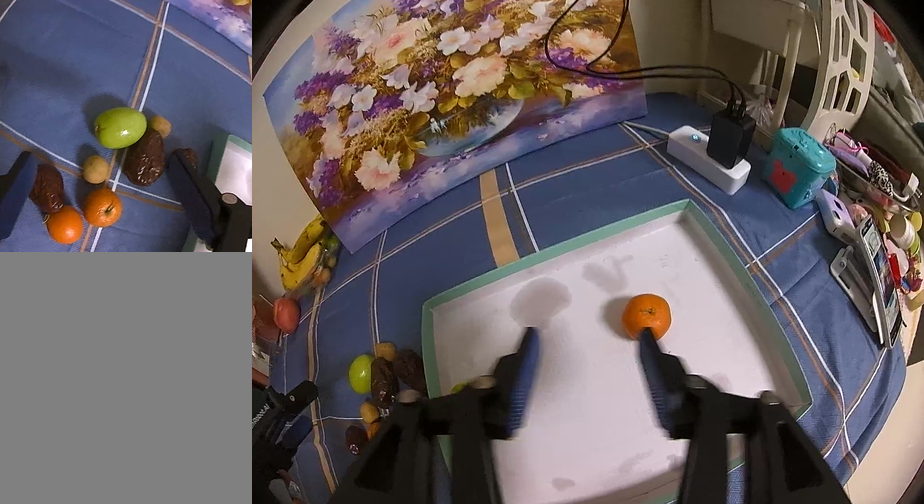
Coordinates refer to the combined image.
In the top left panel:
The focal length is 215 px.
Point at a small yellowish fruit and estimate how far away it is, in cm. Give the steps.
Pixel: (96, 169)
Edge pixels: (82, 169), (110, 169)
Span in pixels = 110 - 82 = 28 px
True span: about 2.6 cm
Distance = focal length * true span / span in pixels = 215 * 2.6 / 28 = 20.0 cm
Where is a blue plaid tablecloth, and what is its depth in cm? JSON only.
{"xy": [14, 46], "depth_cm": 22.8}
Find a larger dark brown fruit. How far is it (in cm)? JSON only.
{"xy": [145, 161], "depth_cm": 18.9}
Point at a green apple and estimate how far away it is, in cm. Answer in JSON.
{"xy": [121, 127], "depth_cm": 19.3}
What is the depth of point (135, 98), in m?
0.242
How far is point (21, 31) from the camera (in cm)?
23.8
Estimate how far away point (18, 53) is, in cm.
22.6
